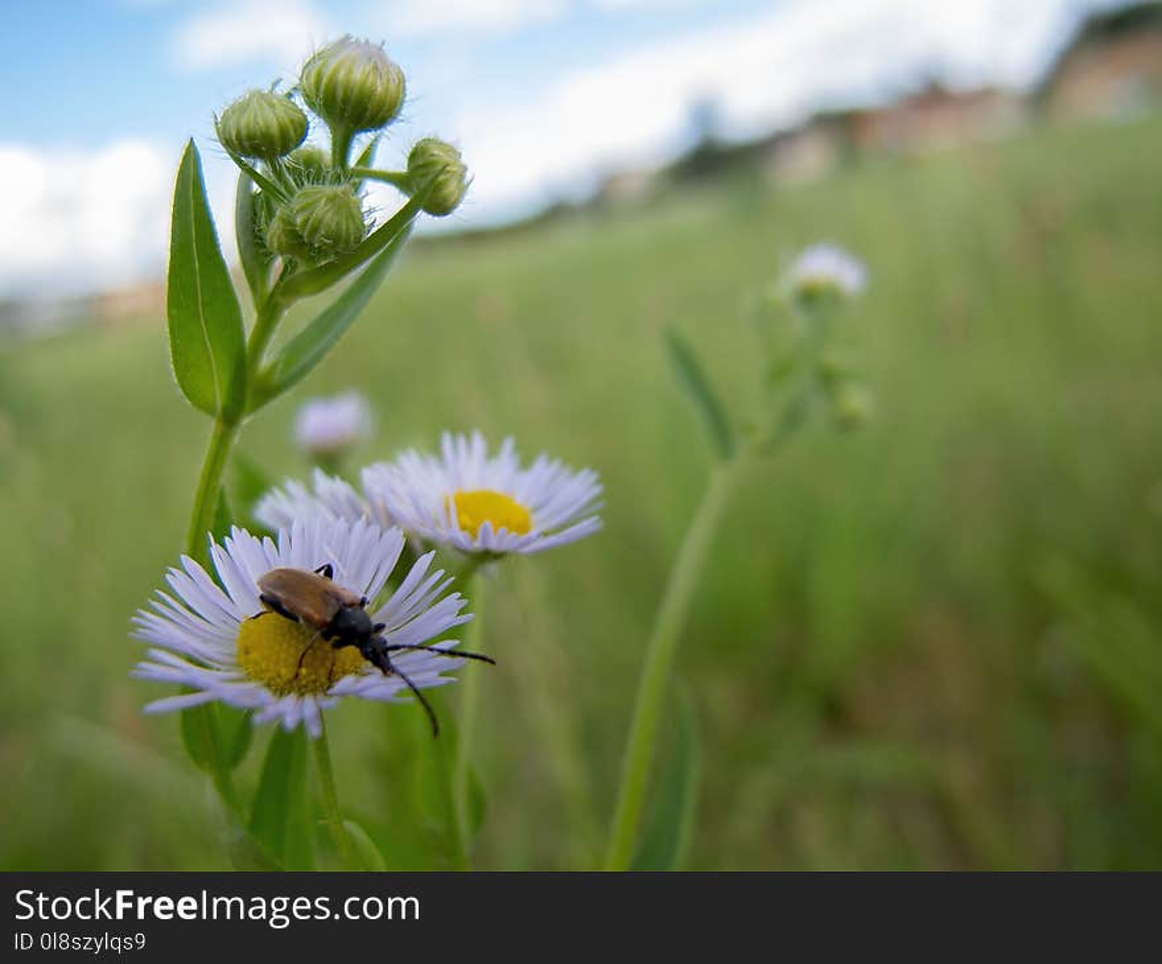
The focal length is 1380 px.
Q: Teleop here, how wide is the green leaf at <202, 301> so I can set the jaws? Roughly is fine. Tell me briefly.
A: The span of the green leaf at <202, 301> from edge to edge is 4 mm.
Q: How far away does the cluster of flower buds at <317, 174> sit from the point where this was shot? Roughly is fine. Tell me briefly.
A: The depth of the cluster of flower buds at <317, 174> is 81 mm.
